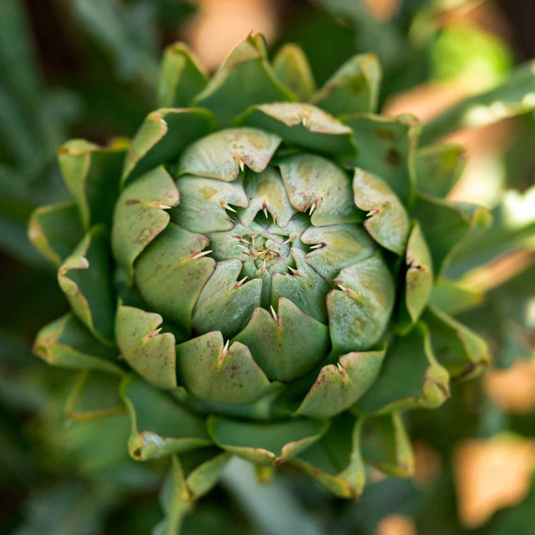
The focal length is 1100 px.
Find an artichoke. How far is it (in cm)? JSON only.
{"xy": [260, 274], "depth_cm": 26.3}
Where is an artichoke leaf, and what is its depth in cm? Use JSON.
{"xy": [266, 437], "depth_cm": 27.8}
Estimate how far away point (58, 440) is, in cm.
34.8
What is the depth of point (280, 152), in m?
0.29
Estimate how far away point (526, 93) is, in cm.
32.6
